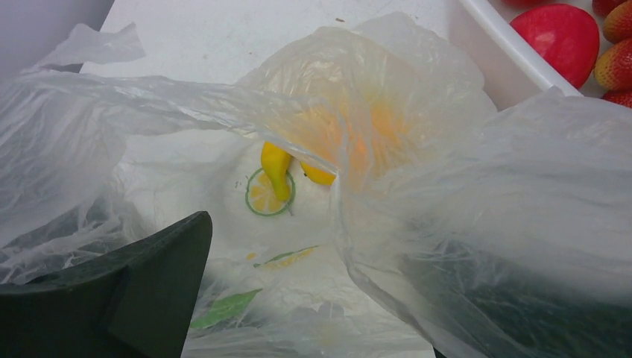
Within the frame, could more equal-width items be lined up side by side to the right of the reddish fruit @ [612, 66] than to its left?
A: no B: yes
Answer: A
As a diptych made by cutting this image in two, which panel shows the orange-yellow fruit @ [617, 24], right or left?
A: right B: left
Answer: A
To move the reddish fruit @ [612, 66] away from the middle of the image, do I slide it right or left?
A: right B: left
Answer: A
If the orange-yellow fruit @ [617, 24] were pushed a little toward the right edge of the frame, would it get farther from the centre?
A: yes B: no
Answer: A
